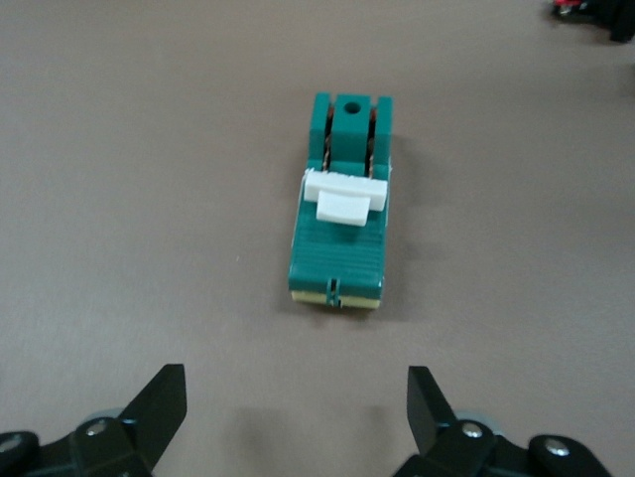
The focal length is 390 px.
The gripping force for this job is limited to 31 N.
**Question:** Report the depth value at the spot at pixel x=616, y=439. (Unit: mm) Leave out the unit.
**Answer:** 163

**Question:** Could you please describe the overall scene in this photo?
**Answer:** A teal and white plastic component with a cream-coloured base lies on a plain greyish-beige surface. Two black gripper fingers reach in from the bottom corners, and part of a black and red object is visible at the top right.

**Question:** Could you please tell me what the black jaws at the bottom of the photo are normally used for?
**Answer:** Gripping and picking up objects.

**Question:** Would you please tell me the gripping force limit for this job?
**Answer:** 31 N.

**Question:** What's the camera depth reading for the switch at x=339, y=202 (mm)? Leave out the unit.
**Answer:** 173

